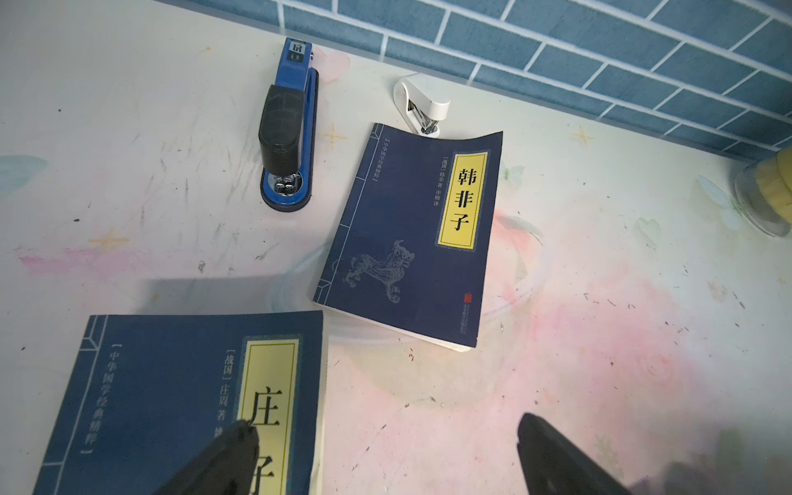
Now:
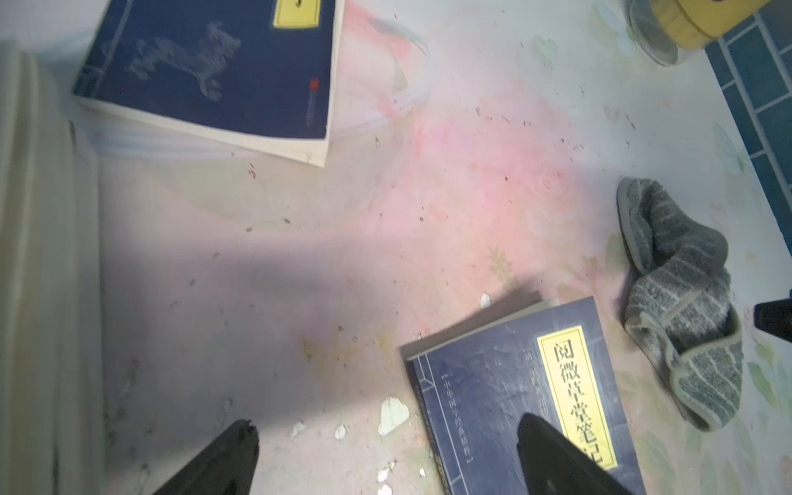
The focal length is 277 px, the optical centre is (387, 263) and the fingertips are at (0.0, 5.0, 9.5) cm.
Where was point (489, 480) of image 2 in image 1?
out of view
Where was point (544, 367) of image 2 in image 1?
out of view
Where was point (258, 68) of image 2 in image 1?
[426, 277]
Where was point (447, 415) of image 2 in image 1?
out of view
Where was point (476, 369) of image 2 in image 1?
out of view
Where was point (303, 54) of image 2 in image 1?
[460, 270]
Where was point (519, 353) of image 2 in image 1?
out of view
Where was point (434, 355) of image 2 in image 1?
out of view
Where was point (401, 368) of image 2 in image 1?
out of view
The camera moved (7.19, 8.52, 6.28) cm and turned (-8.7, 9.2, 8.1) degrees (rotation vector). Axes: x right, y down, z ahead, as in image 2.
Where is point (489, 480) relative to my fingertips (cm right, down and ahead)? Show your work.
In image 1: out of view, so can't triangulate
Depth by eye ≈ 16.1 cm
Right of the camera ≈ 6.0 cm
Down from the camera ≈ 11.8 cm
Offset = (right, down, depth) − fingertips = (6.0, 11.8, 16.1) − (0.0, 5.0, 9.5) = (6.0, 6.8, 6.6) cm
Between the fingers? no
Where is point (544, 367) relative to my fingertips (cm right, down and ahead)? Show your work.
In image 1: out of view, so can't triangulate
Depth by eye ≈ 17.7 cm
Right of the camera ≈ 10.1 cm
Down from the camera ≈ 6.2 cm
Offset = (right, down, depth) − fingertips = (10.1, 6.2, 17.7) − (0.0, 5.0, 9.5) = (10.1, 1.2, 8.2) cm
Between the fingers? no
